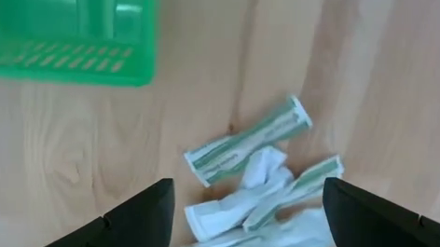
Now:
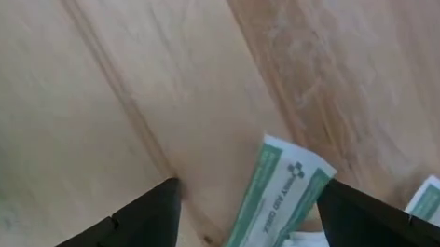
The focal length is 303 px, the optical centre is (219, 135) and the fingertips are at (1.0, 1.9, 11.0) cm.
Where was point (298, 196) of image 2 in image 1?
[287, 128]
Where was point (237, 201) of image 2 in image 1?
[257, 117]
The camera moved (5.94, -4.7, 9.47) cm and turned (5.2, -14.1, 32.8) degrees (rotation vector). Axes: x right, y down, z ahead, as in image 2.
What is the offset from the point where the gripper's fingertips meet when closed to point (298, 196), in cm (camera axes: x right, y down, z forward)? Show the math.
Same point in image 1: (287, 128)
Lens distortion: small
Without the rotation = (287, 128) rotated by (-5.2, 14.1, -32.8) degrees = (358, 94)
Disparity in y = 94 − 196 = -102 px
Pixels from centre = 94 − 135 = -41 px
Depth = (focal length × move down − pixels from centre × move ahead) ÷ disparity = (303 × (-4.7) − (-41) × 9.47) ÷ (-102) = (-1424.1 − (-388.27)) ÷ (-102) = -1035.83 ÷ (-102) = 10.2 cm
Right of the camera = (x − centre x) × depth ÷ focal length = (298 − 219) × 10.2 ÷ 303 = 2.7 cm
Down from the camera = (y − centre y) × depth ÷ focal length = (196 − 135) × 10.2 ÷ 303 = 2.1 cm
Offset = (right, down, depth) − fingertips = (2.7, 2.1, 10.2) − (1.0, 1.9, 11.0) = (1.7, 0.2, -0.8) cm
Between the fingers? yes
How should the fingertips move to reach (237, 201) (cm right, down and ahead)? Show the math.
Same point in image 1: (257, 117)
Lens distortion: small
Without the rotation = (257, 117) rotated by (-5.2, 14.1, -32.8) degrees = (323, 103)
Disparity in y = 103 − 201 = -98 px
Pixels from centre = 103 − 135 = -32 px
Depth = (focal length × move down − pixels from centre × move ahead) ÷ disparity = (303 × (-4.7) − (-32) × 9.47) ÷ (-98) = (-1424.1 − (-303.04)) ÷ (-98) = -1121.06 ÷ (-98) = 11.4 cm
Right of the camera = (x − centre x) × depth ÷ focal length = (237 − 219) × 11.4 ÷ 303 = 0.7 cm
Down from the camera = (y − centre y) × depth ÷ focal length = (201 − 135) × 11.4 ÷ 303 = 2.5 cm
Offset = (right, down, depth) − fingertips = (0.7, 2.5, 11.4) − (1.0, 1.9, 11.0) = (-0.3, 0.6, 0.4) cm
Between the fingers? yes
